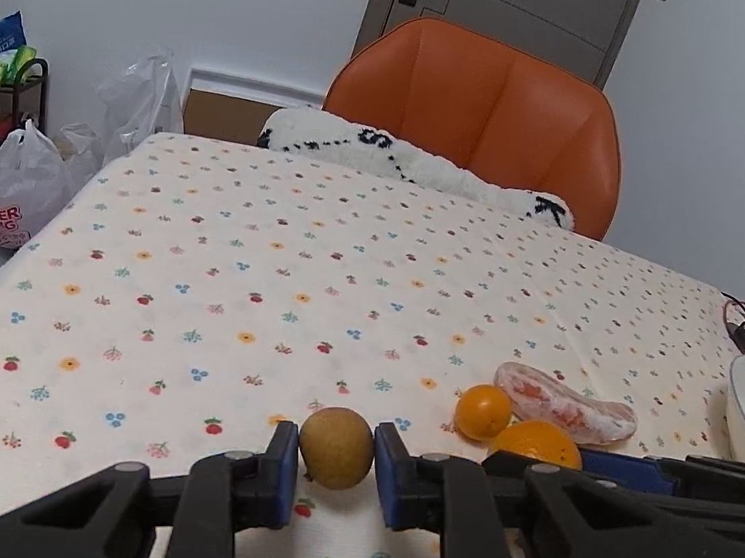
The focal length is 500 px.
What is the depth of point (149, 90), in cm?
126.0
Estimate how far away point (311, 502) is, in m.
0.172
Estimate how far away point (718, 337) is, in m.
0.415
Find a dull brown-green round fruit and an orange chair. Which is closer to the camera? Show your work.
Dull brown-green round fruit: pixel (335, 447), depth ≈ 15.0 cm
Orange chair: pixel (480, 115), depth ≈ 75.8 cm
Comparison: 15.0 < 75.8
Closer to the camera: dull brown-green round fruit
